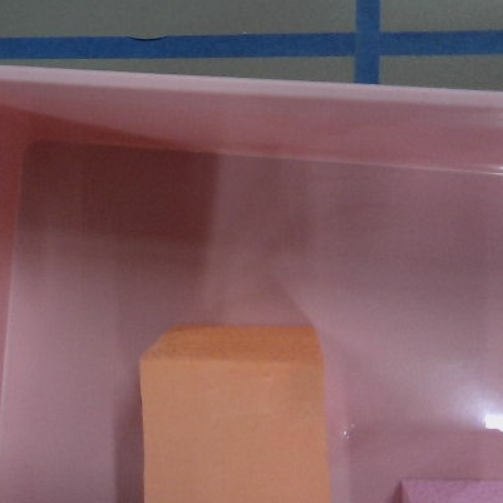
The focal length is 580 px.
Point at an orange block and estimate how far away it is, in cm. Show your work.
Location: (232, 395)
Edges: (143, 414), (324, 414)
Span in the image = 324 - 143 = 181 px
Physical span ~ 5.8 cm
Distance from the camera = focal length * physical span / span in the image = 580 * 5.8 / 181 = 18.6 cm
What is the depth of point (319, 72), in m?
0.245
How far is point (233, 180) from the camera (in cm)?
24.6
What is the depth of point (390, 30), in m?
0.240
